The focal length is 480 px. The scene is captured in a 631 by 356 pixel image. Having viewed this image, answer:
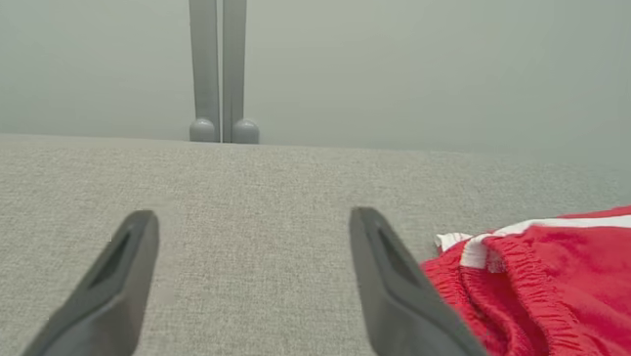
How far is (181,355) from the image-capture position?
9.44 inches

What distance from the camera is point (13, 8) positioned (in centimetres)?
60.7

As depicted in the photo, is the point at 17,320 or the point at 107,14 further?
the point at 107,14

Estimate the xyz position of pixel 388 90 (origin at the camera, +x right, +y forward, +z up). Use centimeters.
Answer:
(10.3, 72.8, 12.6)

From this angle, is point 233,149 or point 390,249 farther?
point 233,149

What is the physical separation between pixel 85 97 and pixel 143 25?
149mm

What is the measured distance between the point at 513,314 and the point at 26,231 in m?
0.29

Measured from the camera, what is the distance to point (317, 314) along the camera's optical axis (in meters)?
0.28

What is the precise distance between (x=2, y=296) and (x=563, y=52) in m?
0.73

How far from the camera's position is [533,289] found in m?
0.25

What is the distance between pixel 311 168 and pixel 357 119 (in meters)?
0.36

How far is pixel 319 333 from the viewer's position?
0.872 ft

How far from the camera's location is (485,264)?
28.0 cm

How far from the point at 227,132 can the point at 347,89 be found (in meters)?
0.19

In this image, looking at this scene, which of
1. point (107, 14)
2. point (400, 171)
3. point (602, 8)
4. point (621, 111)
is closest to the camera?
point (400, 171)

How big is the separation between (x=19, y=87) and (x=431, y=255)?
2.128 ft

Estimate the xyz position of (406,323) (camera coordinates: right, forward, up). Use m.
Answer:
(0.015, 0.084, -0.024)

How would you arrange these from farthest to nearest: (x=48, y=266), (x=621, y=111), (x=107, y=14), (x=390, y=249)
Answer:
(x=621, y=111) → (x=107, y=14) → (x=48, y=266) → (x=390, y=249)

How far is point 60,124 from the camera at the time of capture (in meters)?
0.71

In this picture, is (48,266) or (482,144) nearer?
(48,266)

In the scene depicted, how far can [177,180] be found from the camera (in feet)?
1.22

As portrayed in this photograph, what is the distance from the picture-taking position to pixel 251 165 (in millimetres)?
407

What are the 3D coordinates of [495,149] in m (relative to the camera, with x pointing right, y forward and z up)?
(0.275, 0.799, 0.044)
